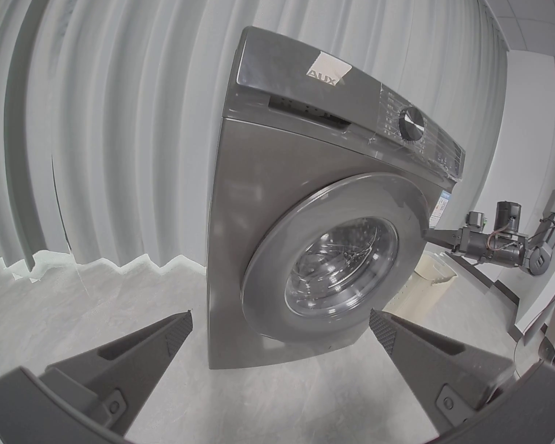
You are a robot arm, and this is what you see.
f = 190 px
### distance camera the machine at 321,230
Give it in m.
0.330 meters

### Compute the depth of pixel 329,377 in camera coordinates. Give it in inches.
22.6 inches

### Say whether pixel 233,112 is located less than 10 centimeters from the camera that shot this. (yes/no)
no

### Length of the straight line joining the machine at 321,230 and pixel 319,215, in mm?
32 millimeters

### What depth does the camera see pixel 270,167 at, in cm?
25.1 centimeters

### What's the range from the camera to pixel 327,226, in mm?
329 millimeters

